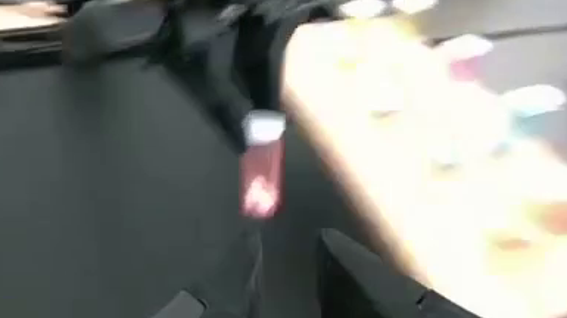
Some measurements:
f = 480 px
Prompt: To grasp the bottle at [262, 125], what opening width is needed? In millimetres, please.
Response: about 25 millimetres

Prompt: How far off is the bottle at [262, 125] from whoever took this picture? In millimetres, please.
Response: about 284 millimetres

